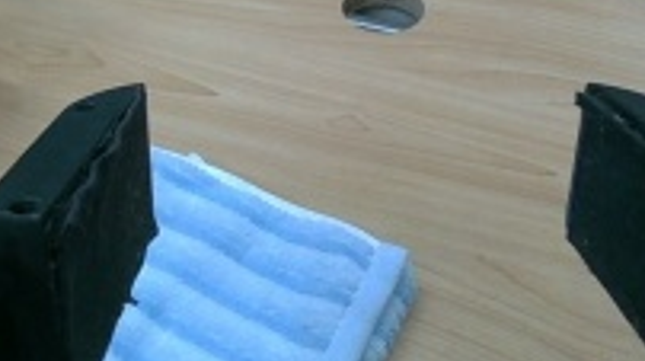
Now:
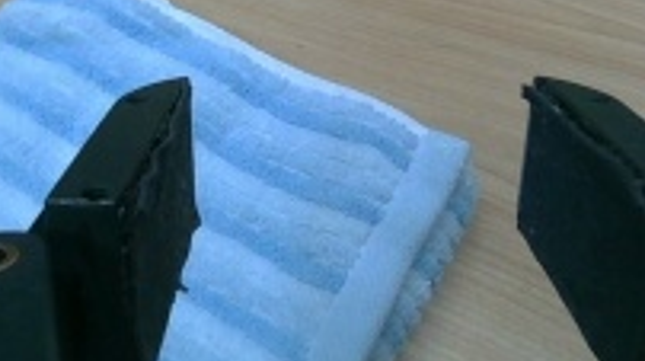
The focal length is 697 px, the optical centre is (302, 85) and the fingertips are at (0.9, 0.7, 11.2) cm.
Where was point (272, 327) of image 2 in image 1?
out of view
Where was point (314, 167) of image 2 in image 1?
[308, 271]
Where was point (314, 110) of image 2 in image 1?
[305, 232]
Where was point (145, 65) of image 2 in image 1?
[190, 206]
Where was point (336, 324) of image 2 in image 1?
out of view
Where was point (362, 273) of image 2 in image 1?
[341, 337]
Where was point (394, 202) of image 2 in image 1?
[359, 291]
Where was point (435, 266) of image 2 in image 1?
[388, 333]
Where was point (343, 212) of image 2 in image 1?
[327, 299]
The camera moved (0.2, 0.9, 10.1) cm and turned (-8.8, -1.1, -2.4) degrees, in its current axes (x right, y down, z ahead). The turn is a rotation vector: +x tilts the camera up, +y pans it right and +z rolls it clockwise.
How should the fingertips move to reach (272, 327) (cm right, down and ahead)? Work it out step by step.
Match in image 1: out of view, so can't triangulate
Depth by eye ≈ 15.8 cm
Right of the camera = (x − centre x) × depth ÷ focal length = (272 − 302) × 15.8 ÷ 697 = -0.7 cm
Down from the camera = (y − centre y) × depth ÷ focal length = (327 − 85) × 15.8 ÷ 697 = 5.5 cm
Offset = (right, down, depth) − fingertips = (-0.7, 5.5, 15.8) − (0.9, 0.7, 11.2) = (-1.6, 4.8, 4.6) cm
Would the fingertips close on that exact spot? no
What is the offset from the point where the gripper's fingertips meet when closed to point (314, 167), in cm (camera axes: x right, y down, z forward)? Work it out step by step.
Match in image 1: (308, 271)
Lens distortion: small
Without the rotation = (308, 271) rotated by (8.8, 1.1, 2.4) degrees = (316, 160)
Shift in y = 160 − 167 = -7 px, too small to triangulate
Depth by eye ≈ 18.0 cm
Right of the camera = (x − centre x) × depth ÷ focal length = (314 − 302) × 18.0 ÷ 697 = 0.3 cm
Down from the camera = (y − centre y) × depth ÷ focal length = (167 − 85) × 18.0 ÷ 697 = 2.1 cm
Offset = (right, down, depth) − fingertips = (0.3, 2.1, 18.0) − (0.9, 0.7, 11.2) = (-0.6, 1.4, 6.8) cm
Would the fingertips close on that exact spot? no
